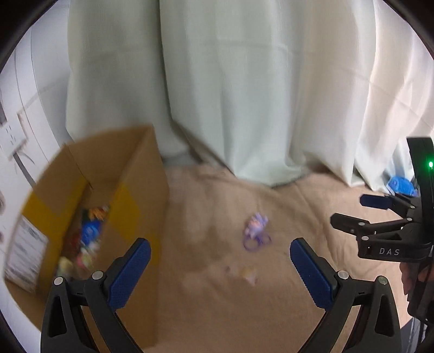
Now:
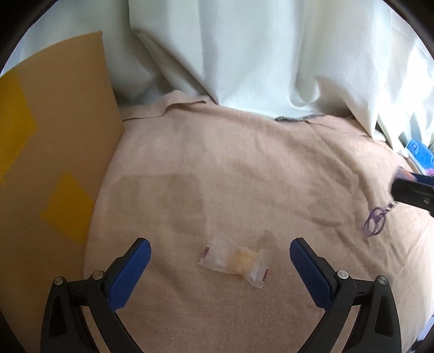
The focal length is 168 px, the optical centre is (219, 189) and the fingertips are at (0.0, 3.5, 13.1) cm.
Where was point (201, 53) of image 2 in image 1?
[223, 142]
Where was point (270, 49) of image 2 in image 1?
[271, 128]
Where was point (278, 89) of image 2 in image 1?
[276, 157]
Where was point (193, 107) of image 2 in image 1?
[217, 177]
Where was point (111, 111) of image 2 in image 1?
[162, 181]
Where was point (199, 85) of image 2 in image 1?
[221, 162]
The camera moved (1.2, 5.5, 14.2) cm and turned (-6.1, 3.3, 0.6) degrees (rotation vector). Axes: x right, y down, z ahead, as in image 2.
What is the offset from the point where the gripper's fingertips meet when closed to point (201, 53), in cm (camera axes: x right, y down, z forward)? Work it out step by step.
Same point in image 1: (223, 142)
Lens distortion: too large to triangulate
Depth by eye ≈ 16.8 cm
Right of the camera ≈ -2.4 cm
Down from the camera ≈ -18.1 cm
From the fingertips = (right, down, depth) - fingertips = (-2.4, -18.1, 16.8) - (0.0, 3.5, 13.1) = (-2.4, -21.6, 3.7) cm
Is that point where the fingertips would close? no
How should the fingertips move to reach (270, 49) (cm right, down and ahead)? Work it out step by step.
Same point in image 1: (271, 128)
Lens distortion: too large to triangulate
Depth by eye ≈ 18.0 cm
Right of the camera ≈ 7.8 cm
Down from the camera ≈ -21.3 cm
From the fingertips = (right, down, depth) - fingertips = (7.8, -21.3, 18.0) - (0.0, 3.5, 13.1) = (7.8, -24.8, 4.9) cm
Is that point where the fingertips would close? no
